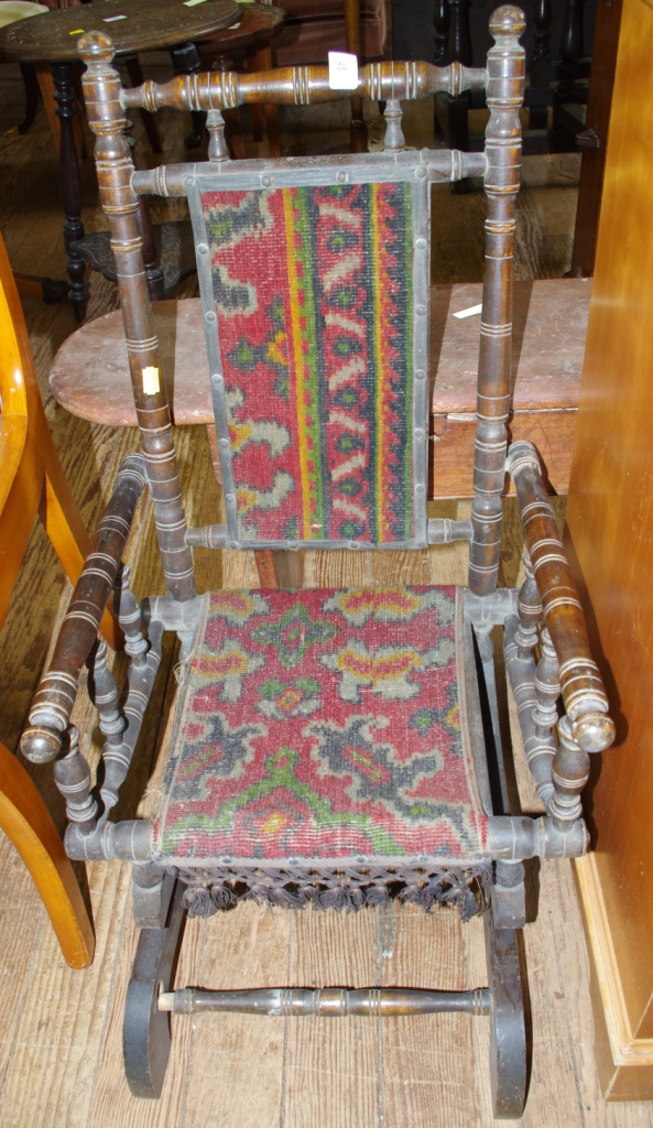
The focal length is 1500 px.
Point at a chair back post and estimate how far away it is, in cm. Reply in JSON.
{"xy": [497, 294], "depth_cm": 112.4}
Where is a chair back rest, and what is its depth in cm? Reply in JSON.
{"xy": [315, 292], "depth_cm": 113.9}
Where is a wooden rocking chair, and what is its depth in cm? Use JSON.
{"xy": [322, 670], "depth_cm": 121.0}
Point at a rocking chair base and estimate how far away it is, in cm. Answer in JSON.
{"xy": [323, 1002], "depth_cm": 120.1}
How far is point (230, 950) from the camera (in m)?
1.346
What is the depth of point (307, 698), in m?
1.188
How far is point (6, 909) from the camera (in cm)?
139.4
